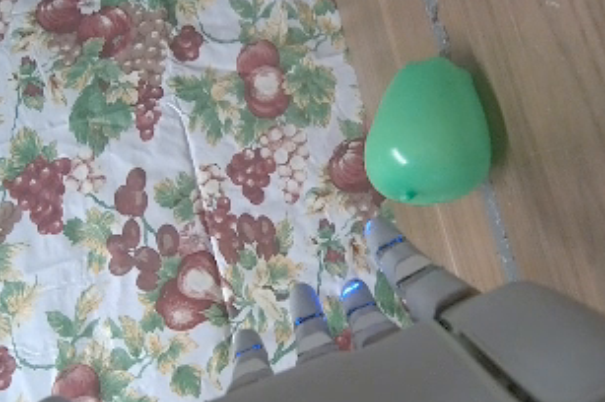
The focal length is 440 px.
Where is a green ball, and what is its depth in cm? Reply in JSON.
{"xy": [426, 146], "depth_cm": 22.5}
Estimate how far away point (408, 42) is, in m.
0.334
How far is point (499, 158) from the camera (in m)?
0.244
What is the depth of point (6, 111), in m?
0.544
